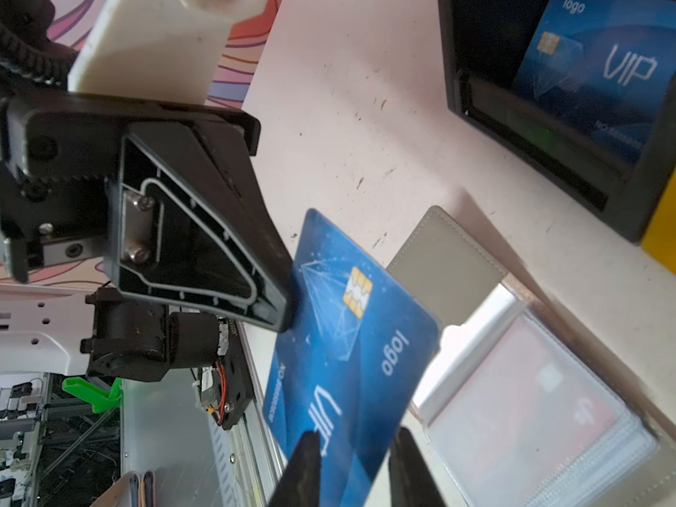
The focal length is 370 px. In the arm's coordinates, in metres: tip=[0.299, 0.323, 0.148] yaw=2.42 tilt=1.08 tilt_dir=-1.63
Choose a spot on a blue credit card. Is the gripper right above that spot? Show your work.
Blue credit card: pixel (349, 344)
Going straight down, the gripper lands at: (378, 440)
Offset right in the picture ≈ -0.005 m
Offset up in the picture ≈ 0.024 m
Picture right, in the arm's axes = (cos(yaw), sin(yaw)) = (cos(2.42), sin(2.42)) = (-0.751, 0.661)
Picture up, in the arm's axes = (-sin(yaw), cos(yaw)) = (-0.661, -0.751)
Move = offset right · picture right + offset up · picture up = -0.005 · (-0.751, 0.661) + 0.024 · (-0.661, -0.751) = (-0.012, -0.021) m
New position = tip + move = (0.299, 0.323) + (-0.012, -0.021) = (0.287, 0.302) m
Distance to move = √((-0.012)² + (-0.021)²) = 0.024 m
Lined up (within 0.02 m)? 0.024 ≥ 0.02, so no
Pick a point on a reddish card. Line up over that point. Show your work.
Reddish card: pixel (532, 405)
Going straight down, the gripper lands at: (378, 440)
Offset right in the picture ≈ -0.011 m (as if seen from straight overhead; perspective puts the point's pixel right of the landing spot)
Offset up in the picture ≈ -0.002 m
Picture right, in the arm's axes = (cos(yaw), sin(yaw)) = (cos(2.42), sin(2.42)) = (-0.751, 0.661)
Picture up, in the arm's axes = (-sin(yaw), cos(yaw)) = (-0.661, -0.751)
Move = offset right · picture right + offset up · picture up = -0.011 · (-0.751, 0.661) + (-0.002) · (-0.661, -0.751) = (0.010, -0.006) m
New position = tip + move = (0.299, 0.323) + (0.010, -0.006) = (0.309, 0.317) m
Distance to move = √(0.010² + (-0.006)²) = 0.012 m
Lined up to begin with (within 0.02 m)? 0.012 < 0.02, so yes
